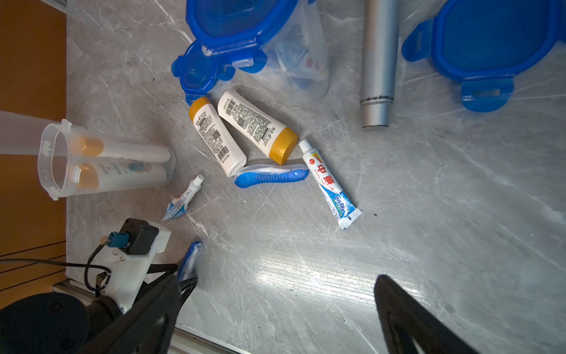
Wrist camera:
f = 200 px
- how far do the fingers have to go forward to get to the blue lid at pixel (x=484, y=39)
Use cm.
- 14.1 cm from the fingertips.
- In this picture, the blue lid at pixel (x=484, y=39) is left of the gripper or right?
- Pretty sure it's right.
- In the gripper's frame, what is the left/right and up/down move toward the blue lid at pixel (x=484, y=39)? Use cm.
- You'd move 18.0 cm right and 10.7 cm up.
